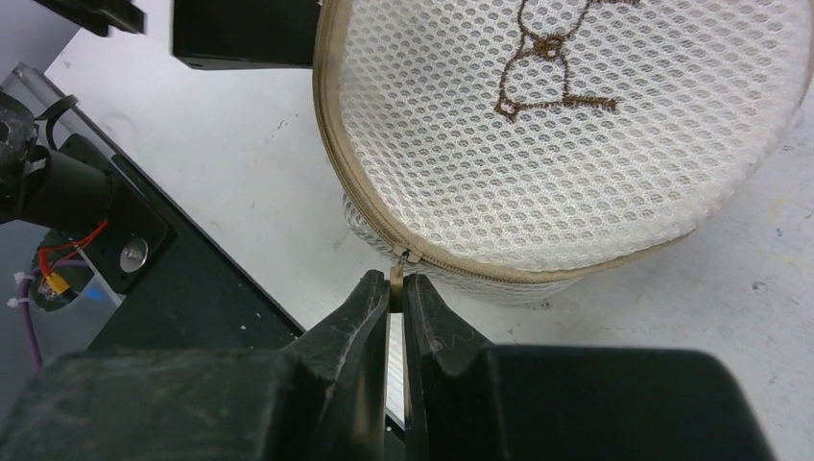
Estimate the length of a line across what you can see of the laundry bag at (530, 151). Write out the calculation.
Real size ~ 15.0 cm
Edges: (327, 151), (771, 151)
Size in the image = 771 - 327 = 444 px
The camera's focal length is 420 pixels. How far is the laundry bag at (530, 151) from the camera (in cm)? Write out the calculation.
Depth = focal length * real size / size in the image = 420 * 15.0 / 444 = 14.2 cm
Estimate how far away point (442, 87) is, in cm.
16.4
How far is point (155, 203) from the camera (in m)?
0.37
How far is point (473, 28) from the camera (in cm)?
16.6
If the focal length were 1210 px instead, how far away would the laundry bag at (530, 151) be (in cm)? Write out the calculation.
Depth = focal length * real size / size in the image = 1210 * 15.0 / 444 = 40.9 cm
